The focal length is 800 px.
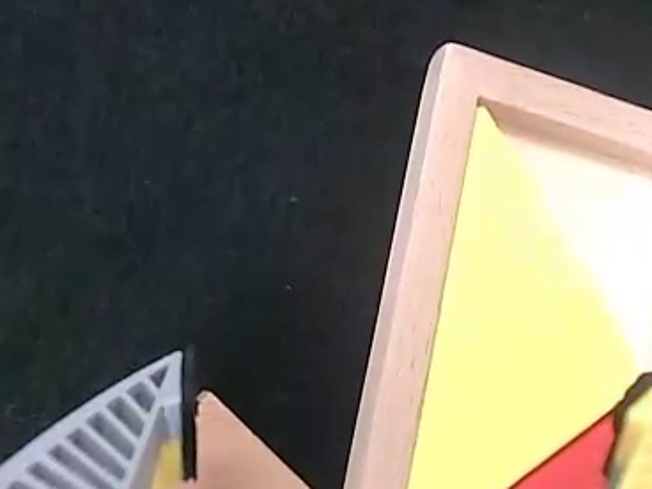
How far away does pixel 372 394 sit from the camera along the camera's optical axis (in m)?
0.16

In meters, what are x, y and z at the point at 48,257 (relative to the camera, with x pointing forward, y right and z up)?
(0.150, -0.053, -0.003)

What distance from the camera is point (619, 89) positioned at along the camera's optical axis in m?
0.20

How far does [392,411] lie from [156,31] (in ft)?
0.30

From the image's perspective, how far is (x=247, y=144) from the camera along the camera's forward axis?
0.547 ft

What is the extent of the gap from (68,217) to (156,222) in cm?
1.7

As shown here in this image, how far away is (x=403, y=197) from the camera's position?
0.18 m

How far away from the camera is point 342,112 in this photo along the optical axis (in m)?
0.17

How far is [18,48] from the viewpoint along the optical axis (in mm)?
155

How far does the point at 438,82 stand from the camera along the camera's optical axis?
0.18m

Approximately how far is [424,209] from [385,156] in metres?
0.01

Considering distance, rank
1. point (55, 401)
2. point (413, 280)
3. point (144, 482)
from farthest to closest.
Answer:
1. point (413, 280)
2. point (55, 401)
3. point (144, 482)

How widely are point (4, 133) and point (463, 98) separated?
9.6 centimetres

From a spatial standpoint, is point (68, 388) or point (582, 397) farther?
point (582, 397)

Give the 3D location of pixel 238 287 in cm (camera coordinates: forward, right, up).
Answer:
(16.1, -1.8, -0.9)

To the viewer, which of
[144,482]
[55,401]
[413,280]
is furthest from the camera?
[413,280]

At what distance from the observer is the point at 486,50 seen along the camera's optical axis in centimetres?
18.8

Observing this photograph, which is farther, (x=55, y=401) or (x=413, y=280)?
(x=413, y=280)

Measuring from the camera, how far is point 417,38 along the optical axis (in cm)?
18.3

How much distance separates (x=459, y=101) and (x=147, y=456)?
0.353 ft

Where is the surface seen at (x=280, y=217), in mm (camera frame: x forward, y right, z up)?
(167, -9, 6)

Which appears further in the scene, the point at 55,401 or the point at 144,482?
the point at 55,401

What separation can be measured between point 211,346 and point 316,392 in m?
0.02
